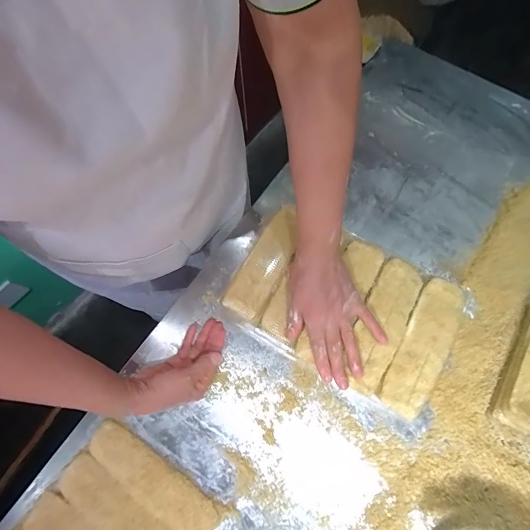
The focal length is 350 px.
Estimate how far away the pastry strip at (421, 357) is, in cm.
46.9
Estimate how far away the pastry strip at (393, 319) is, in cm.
47.7
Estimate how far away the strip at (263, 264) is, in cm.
52.3
